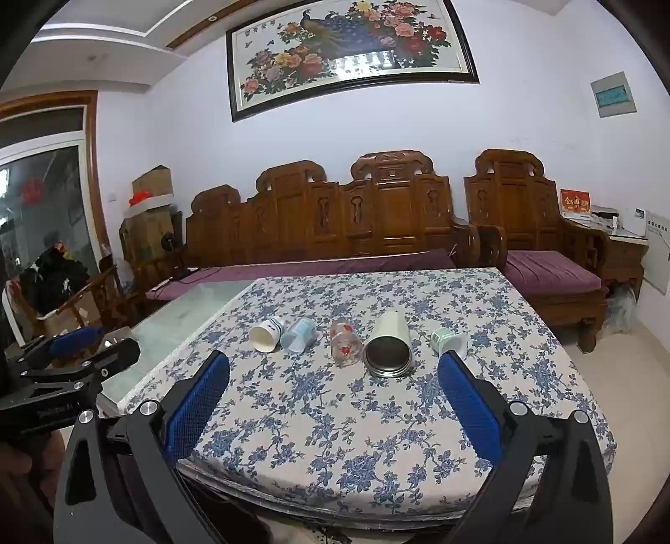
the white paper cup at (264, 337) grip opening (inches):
2.6
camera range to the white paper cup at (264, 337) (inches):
22.6
